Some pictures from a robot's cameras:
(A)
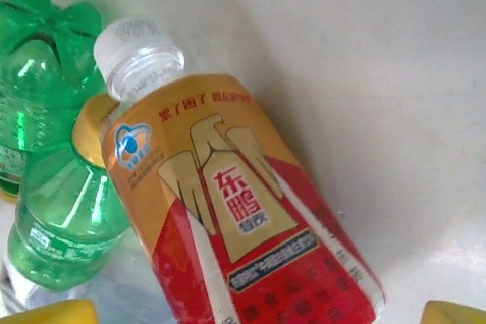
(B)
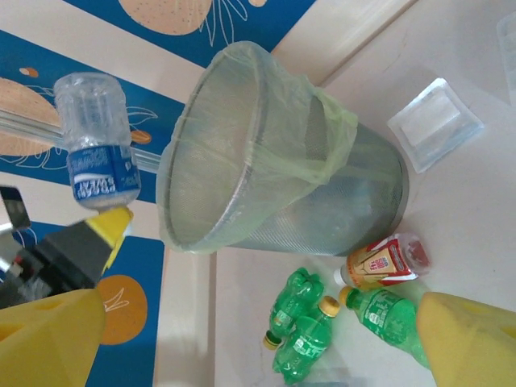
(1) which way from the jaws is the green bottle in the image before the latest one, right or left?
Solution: left
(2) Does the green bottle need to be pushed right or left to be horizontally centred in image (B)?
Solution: left
